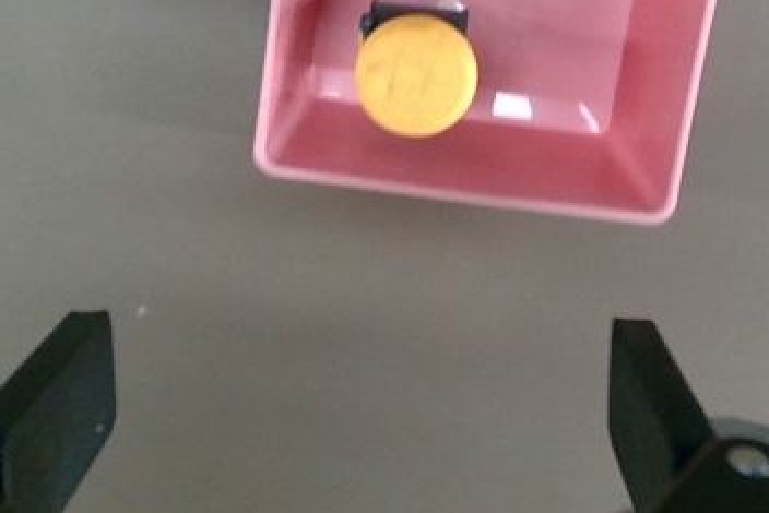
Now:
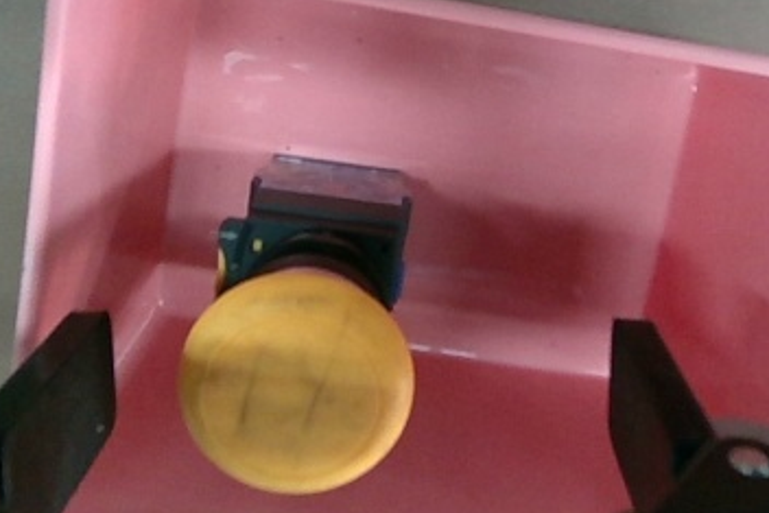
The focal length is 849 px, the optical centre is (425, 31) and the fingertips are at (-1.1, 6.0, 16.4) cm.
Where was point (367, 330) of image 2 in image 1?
[453, 40]
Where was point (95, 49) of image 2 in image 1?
out of view
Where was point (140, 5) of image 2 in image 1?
out of view
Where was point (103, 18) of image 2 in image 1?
out of view
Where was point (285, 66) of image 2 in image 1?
out of view
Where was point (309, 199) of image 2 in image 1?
[409, 4]
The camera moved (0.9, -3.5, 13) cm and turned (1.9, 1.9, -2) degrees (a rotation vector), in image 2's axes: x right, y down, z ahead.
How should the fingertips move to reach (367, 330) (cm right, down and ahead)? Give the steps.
In image 1: (453, 40)
Lens distortion: small
Without the rotation = (453, 40) rotated by (-1.9, -1.9, 2) degrees = (424, 69)
Parallax in y = 69 - 330 = -261 px
Pixels from centre = 69 - 31 = 38 px
Depth = (focal length * move down - pixels from centre * move ahead) / parallax = (849 * (-3.5) - 38 * 13) / (-261) = (-2971.5 - 494) / (-261) = -3465.5 / (-261) = 13.3 cm
Right of the camera = (x - centre x) * depth / focal length = (367 - 425) * 13.3 / 849 = -0.9 cm
Down from the camera = (y - centre y) * depth / focal length = (330 - 31) * 13.3 / 849 = 4.7 cm
From the fingertips = (right, down, depth) - fingertips = (-0.9, 4.7, 13.3) - (-1.1, 6.0, 16.4) = (0.2, -1.3, -3.1) cm
Is that point where the fingertips would close? maybe
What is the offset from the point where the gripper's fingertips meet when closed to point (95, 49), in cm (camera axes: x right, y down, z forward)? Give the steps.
In image 1: out of view, so can't triangulate
Depth ≈ 14.8 cm
Right of the camera = (x - centre x) * depth / focal length = (95 - 425) * 14.8 / 849 = -5.8 cm
Down from the camera = (y - centre y) * depth / focal length = (49 - 31) * 14.8 / 849 = 0.3 cm
From the fingertips = (right, down, depth) - fingertips = (-5.8, 0.3, 14.8) - (-1.1, 6.0, 16.4) = (-4.7, -5.7, -1.6) cm
Is that point where the fingertips would close? no
